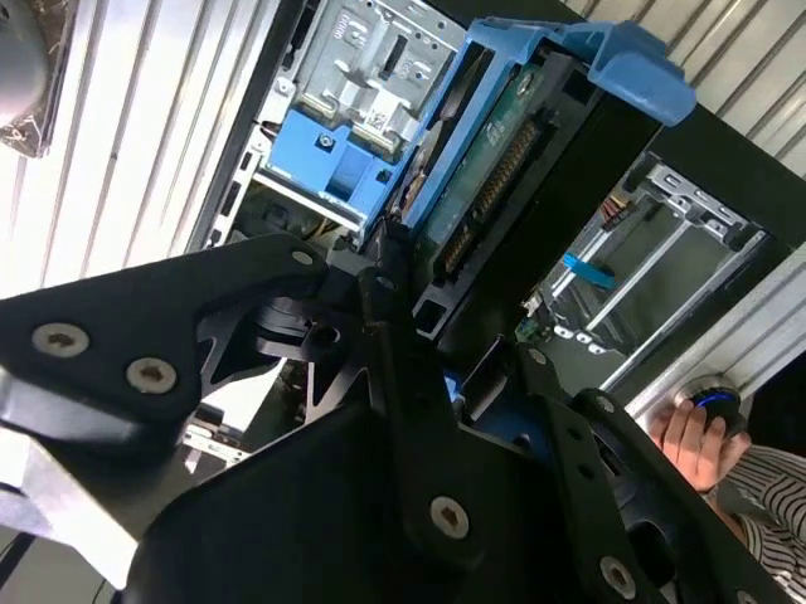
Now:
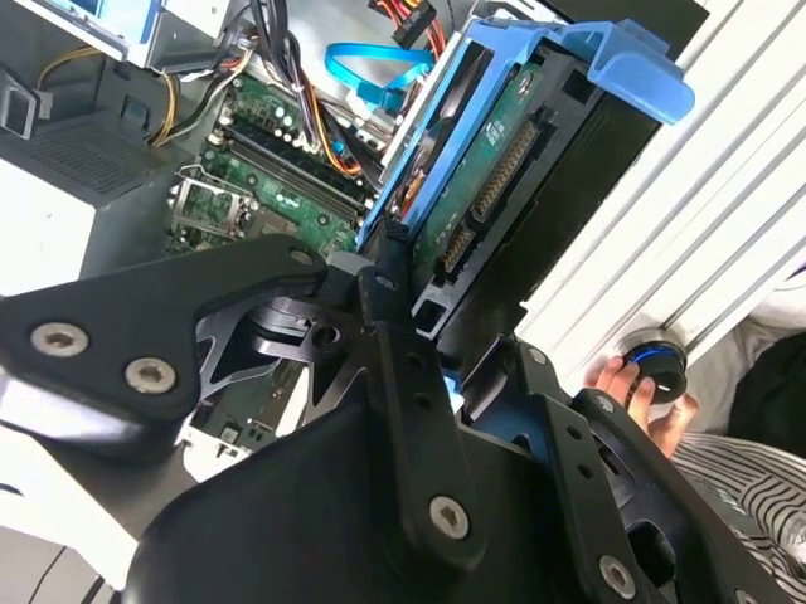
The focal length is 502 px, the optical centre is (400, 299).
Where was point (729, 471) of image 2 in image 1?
[751, 473]
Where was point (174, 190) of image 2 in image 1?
hidden
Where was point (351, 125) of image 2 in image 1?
hidden
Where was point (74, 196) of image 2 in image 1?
hidden
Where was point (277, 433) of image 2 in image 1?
hidden
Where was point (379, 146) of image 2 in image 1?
hidden
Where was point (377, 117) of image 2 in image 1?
hidden
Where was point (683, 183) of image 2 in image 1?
hidden
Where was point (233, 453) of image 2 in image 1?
hidden
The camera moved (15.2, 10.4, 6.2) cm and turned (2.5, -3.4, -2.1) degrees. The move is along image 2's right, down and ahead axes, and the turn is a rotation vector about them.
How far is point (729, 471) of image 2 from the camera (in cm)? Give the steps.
Match in image 1: (751, 473)
Lens distortion: small
With the camera's turn undone = (751, 473) rotated by (-2.5, 3.4, 2.1) degrees = (796, 521)
Disparity in x = 796 - 729 = 67 px
Pixels from centre = 796 - 400 = 396 px
Depth = (focal length · move right - pixels from centre · move ahead) / disparity = (502 · 15.2 - 396 · 6.2) / 67 = (7630.4 - 2455.2) / 67 = 5175.2 / 67 = 77.2 cm
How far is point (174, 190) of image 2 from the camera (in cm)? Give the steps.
Match in image 1: hidden, so can't triangulate
Estimated depth ≈ 44.6 cm
